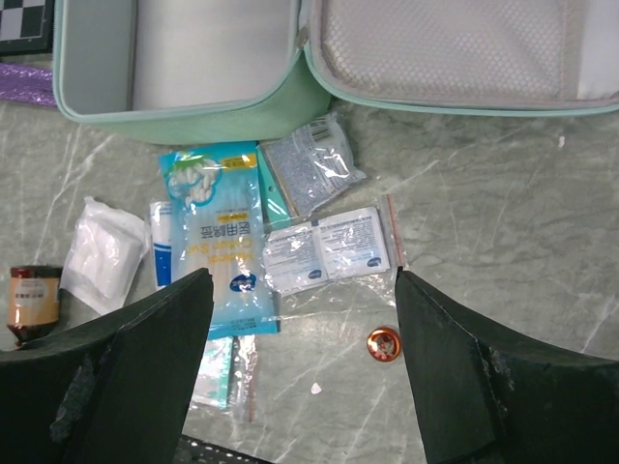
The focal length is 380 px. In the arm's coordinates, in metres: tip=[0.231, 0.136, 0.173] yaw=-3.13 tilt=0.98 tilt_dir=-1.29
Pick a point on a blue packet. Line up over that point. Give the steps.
Blue packet: pixel (211, 179)
Spot straight below the gripper: (388, 263)
Gap right in the image ≈ -0.153 m
Gap up in the image ≈ 0.074 m
Image right, in the arm's axes = (cos(yaw), sin(yaw)) = (cos(-3.13), sin(-3.13)) = (-1.000, -0.012)
Image up, in the arm's axes = (-sin(yaw), cos(yaw)) = (0.012, -1.000)
Move = gap right * image right + gap up * image up = -0.153 * (-1.000, -0.012) + 0.074 * (0.012, -1.000) = (0.154, -0.072) m
New position = tip + move = (0.231, 0.136) + (0.154, -0.072) = (0.385, 0.064) m
Distance to move = sqrt(0.154^2 + (-0.072)^2) = 0.170 m
Lined up before the move (within 0.02 m)? 0.170 >= 0.02, so no
